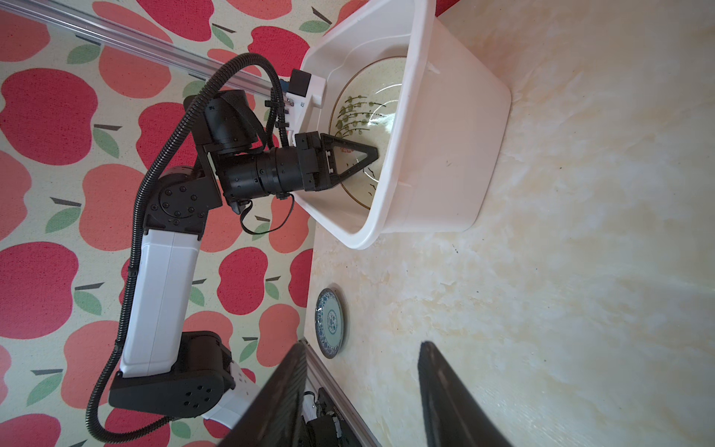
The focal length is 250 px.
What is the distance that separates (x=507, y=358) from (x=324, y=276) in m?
0.493

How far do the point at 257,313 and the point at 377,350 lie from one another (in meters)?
0.455

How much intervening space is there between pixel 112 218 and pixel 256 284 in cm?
36.9

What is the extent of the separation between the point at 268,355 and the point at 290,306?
0.150m

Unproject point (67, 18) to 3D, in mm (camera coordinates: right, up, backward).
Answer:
(-605, 374, -514)

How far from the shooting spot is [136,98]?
595 mm

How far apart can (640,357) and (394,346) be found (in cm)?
30.7

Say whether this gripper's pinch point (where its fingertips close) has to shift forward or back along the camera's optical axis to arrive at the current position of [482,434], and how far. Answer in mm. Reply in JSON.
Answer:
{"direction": "back", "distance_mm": 38}

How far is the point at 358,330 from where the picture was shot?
1.744ft

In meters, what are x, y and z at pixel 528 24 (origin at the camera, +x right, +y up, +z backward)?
(0.198, 0.209, -0.296)

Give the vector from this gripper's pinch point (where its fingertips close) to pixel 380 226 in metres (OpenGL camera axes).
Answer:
(0.018, 0.040, -0.126)

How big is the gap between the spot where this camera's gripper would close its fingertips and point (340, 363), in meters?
0.561

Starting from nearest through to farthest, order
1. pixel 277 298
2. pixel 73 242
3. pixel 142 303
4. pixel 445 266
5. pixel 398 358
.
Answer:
pixel 142 303
pixel 445 266
pixel 398 358
pixel 73 242
pixel 277 298

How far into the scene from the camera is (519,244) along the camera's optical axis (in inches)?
11.10

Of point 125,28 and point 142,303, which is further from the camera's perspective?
point 125,28

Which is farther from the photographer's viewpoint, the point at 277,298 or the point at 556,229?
the point at 277,298

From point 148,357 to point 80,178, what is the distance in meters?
0.501

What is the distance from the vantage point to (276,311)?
79.4 centimetres

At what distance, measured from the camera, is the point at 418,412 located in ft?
1.241

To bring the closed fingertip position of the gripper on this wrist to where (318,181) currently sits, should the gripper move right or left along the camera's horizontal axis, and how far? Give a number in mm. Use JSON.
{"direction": "left", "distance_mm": 53}

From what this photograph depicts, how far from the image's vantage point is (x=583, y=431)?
8.74 inches

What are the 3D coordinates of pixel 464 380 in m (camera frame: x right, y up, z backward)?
(0.133, -0.200, -0.321)

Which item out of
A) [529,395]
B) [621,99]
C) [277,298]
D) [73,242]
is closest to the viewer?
[621,99]

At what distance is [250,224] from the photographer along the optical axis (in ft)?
2.436

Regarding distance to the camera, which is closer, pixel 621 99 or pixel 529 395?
pixel 621 99

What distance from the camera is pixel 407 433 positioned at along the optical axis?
0.392m

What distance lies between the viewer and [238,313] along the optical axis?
28.81 inches
